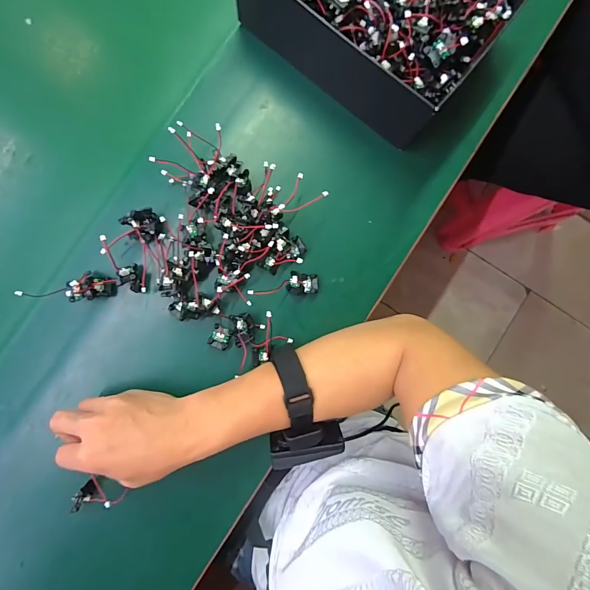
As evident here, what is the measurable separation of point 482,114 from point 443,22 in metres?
0.117

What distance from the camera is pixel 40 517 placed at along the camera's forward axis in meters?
0.394

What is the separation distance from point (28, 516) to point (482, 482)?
0.464 meters

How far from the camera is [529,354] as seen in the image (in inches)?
44.54

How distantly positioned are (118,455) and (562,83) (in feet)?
2.596

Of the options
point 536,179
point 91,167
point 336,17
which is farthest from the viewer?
point 91,167

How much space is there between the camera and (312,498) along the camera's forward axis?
1.354 feet

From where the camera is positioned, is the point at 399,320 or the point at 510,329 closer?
the point at 399,320

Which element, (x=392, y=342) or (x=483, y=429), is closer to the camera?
(x=483, y=429)

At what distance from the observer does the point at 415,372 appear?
0.298 metres

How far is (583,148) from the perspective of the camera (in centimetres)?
56.7

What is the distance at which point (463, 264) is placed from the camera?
1118mm

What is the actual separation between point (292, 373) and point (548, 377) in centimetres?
116.0

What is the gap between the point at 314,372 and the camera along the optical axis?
1.049 feet

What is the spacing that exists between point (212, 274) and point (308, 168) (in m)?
0.160

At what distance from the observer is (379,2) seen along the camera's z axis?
0.307 m

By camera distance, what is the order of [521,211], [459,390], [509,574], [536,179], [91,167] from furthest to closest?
[521,211]
[91,167]
[536,179]
[459,390]
[509,574]

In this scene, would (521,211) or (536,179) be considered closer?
(536,179)

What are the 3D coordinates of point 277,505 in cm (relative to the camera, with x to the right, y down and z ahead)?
(-2.2, 26.7, 45.7)

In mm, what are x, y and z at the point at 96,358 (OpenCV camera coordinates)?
(-213, 67, 371)

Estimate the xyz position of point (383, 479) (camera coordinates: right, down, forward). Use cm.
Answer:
(9.6, 20.0, 39.1)

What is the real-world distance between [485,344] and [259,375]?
1021mm

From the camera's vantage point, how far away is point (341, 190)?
1.275 ft
